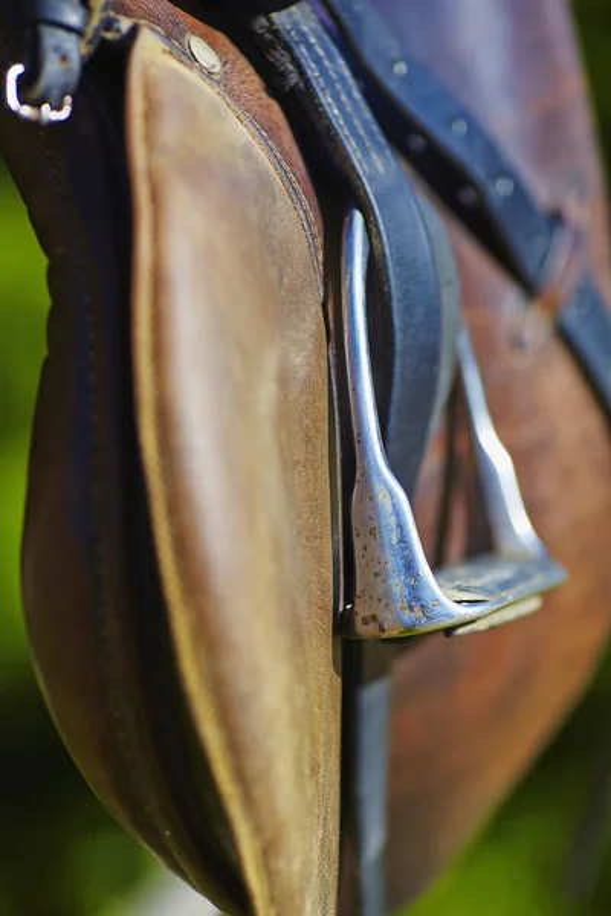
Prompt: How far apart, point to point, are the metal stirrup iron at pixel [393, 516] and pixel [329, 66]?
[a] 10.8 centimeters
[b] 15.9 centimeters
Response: [b] 15.9 centimeters

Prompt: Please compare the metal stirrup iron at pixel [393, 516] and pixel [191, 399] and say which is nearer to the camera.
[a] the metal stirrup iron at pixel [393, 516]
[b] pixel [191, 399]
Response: [b] pixel [191, 399]

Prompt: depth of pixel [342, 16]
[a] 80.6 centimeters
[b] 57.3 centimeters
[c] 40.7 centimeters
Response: [b] 57.3 centimeters

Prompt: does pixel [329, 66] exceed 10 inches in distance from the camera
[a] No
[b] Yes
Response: [b] Yes

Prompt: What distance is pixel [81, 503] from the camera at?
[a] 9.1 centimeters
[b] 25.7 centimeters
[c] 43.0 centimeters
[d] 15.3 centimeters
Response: [c] 43.0 centimeters

